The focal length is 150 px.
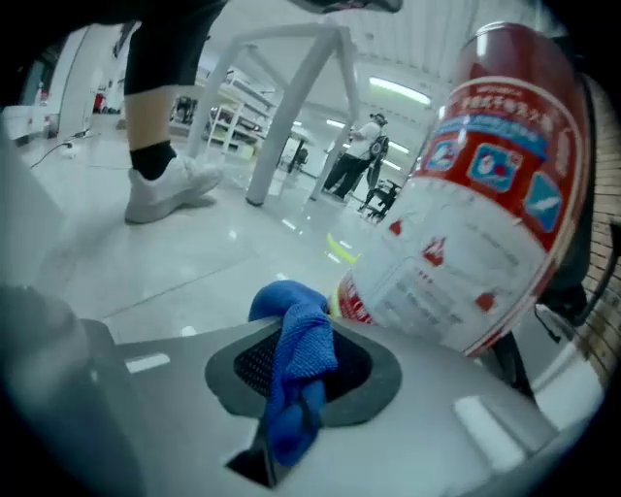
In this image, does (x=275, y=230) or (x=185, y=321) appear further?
(x=275, y=230)

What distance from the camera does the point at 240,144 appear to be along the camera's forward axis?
10.964 feet

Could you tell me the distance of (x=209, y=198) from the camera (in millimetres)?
407

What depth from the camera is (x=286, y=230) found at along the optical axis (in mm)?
451

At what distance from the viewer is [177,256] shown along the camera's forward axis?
19.3cm

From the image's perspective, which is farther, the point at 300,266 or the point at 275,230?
the point at 275,230

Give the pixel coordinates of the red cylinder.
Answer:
[485, 194]

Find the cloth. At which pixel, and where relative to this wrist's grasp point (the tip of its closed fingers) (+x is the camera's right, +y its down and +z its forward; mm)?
[296,364], offset (1, 10, -42)

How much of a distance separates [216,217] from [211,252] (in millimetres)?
142

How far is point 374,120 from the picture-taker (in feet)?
5.71

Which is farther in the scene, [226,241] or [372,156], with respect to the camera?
[372,156]

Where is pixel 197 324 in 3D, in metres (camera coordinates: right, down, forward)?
(-0.128, 0.093, 0.134)

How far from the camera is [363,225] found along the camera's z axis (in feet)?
3.77

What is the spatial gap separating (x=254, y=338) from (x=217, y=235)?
0.28 m

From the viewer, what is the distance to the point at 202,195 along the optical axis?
0.41 metres

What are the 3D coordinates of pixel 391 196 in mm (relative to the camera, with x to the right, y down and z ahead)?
(1283, -735, 2026)

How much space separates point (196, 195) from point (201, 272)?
0.27 metres

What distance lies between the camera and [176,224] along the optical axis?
0.25 metres

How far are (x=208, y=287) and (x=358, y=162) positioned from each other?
231.0cm
